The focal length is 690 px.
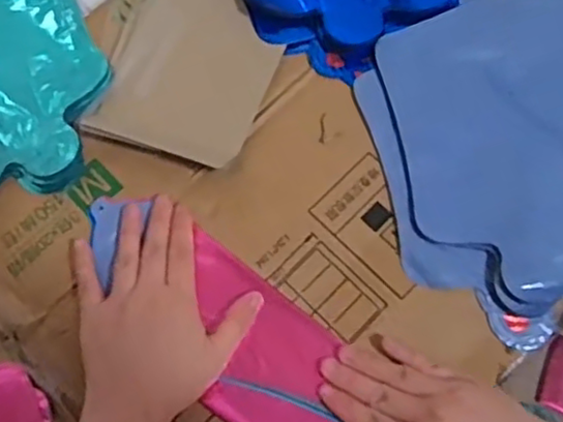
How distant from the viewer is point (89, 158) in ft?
1.649

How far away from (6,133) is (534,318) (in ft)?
1.293

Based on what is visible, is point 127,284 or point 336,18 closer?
point 127,284

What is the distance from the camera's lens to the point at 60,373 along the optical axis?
462 mm

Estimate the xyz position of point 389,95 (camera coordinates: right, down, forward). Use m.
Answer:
(0.082, -0.087, 0.517)

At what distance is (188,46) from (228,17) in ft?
0.130

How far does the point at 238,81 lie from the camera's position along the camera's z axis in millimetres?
520

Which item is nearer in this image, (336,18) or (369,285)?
(369,285)

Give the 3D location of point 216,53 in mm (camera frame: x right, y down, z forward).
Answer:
(-50, -123, 529)

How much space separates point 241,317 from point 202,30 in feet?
0.749

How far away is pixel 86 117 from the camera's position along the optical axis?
0.502 metres

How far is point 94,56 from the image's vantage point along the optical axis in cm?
52.2

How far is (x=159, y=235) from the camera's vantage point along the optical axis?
0.477 metres

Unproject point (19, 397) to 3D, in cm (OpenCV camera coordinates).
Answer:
(-16.7, 11.9, 44.4)

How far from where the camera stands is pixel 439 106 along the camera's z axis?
509 millimetres

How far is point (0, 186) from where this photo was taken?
499 millimetres

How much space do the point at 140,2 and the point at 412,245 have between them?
0.288 meters

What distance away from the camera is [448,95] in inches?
20.15

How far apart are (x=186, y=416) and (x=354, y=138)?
228 mm

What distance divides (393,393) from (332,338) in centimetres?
5.4
